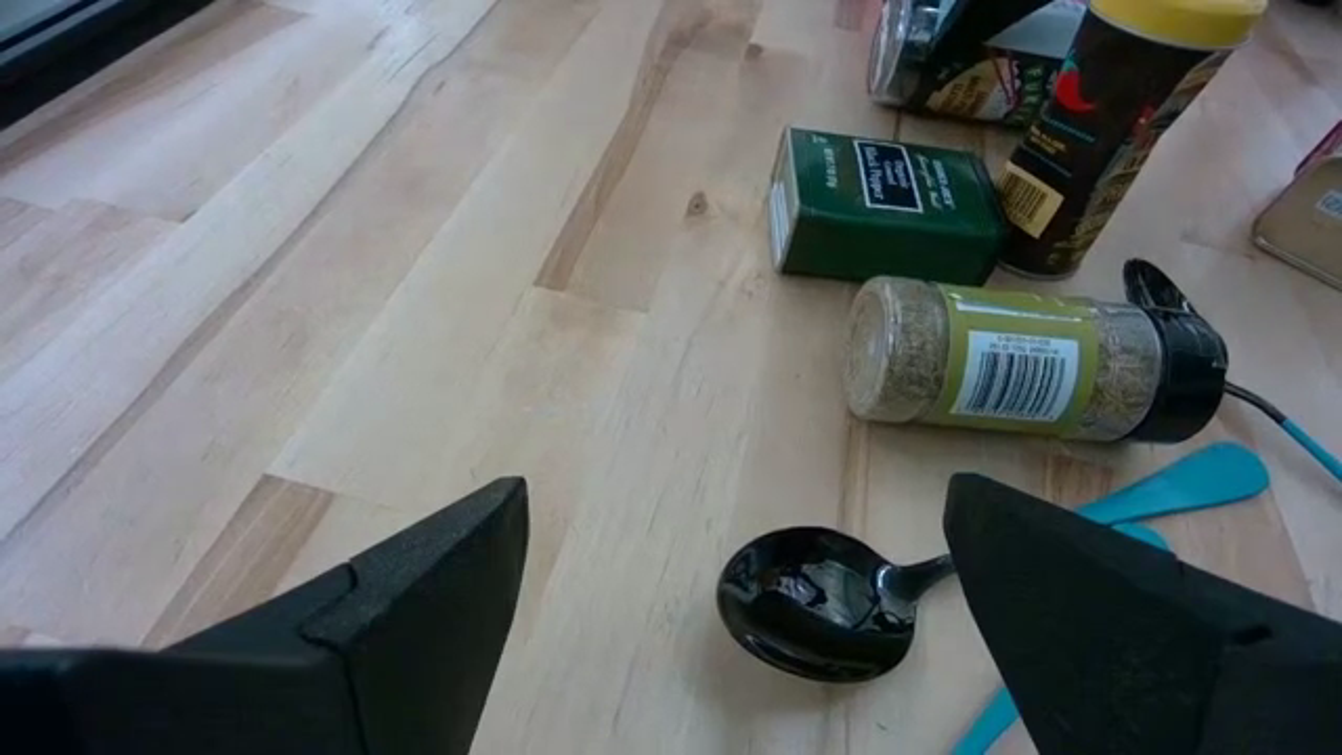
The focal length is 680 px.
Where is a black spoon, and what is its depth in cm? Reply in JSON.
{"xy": [808, 605], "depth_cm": 15.7}
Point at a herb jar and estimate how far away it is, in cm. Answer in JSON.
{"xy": [1007, 363], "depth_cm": 19.4}
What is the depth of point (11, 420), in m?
0.19
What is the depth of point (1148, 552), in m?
0.08
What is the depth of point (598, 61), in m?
0.35
